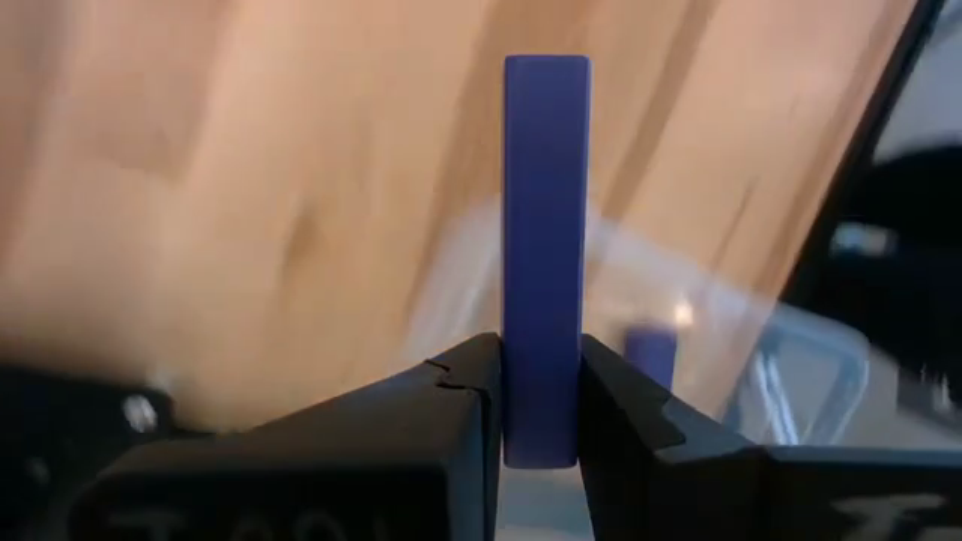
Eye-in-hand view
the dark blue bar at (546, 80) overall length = 68 mm
